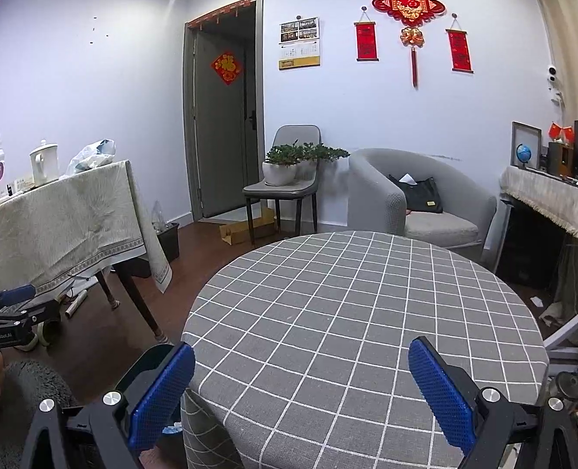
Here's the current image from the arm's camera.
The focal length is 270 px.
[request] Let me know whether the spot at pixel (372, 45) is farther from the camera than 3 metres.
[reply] Nope.
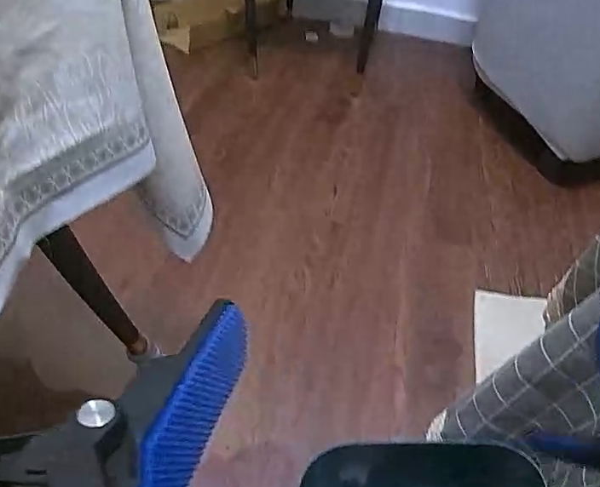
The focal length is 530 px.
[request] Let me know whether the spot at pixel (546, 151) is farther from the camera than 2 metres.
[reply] Nope.
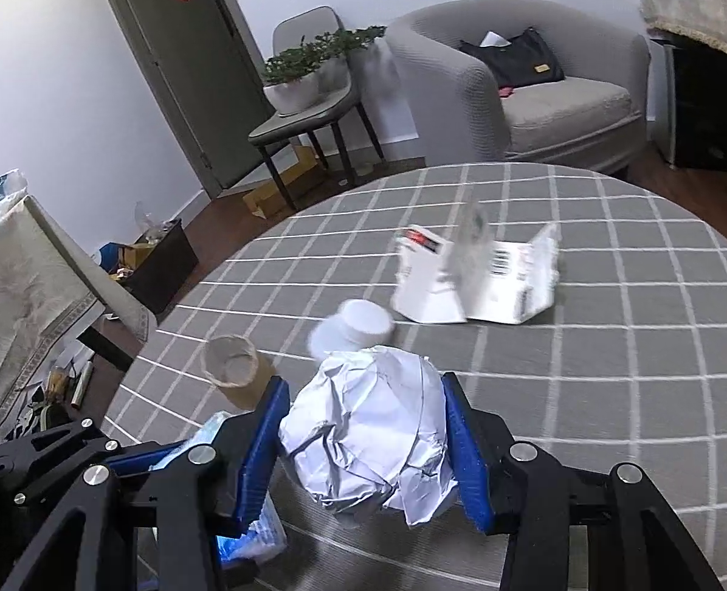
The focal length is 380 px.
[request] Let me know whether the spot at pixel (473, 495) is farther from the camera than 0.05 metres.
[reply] Yep.
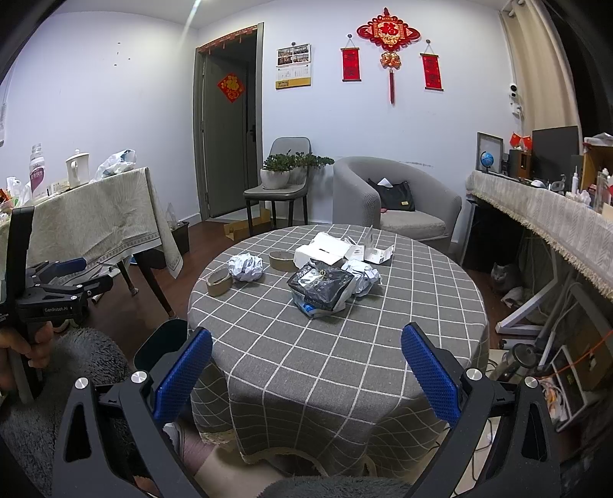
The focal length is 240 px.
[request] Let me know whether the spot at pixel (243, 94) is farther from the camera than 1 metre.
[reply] Yep.
